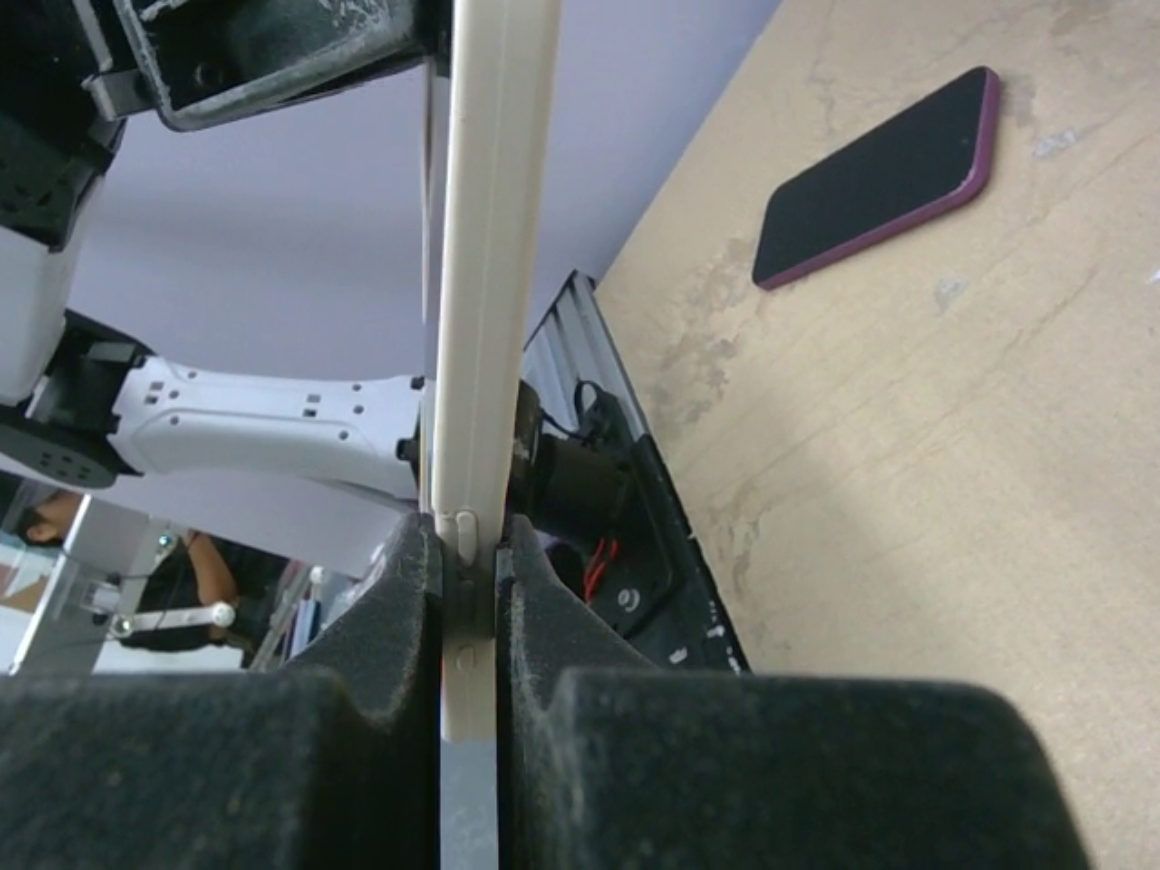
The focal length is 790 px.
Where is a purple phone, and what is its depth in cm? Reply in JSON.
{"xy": [876, 176], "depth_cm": 39.9}
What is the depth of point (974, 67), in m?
0.376
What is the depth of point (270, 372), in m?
0.786
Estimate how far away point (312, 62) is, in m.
0.166
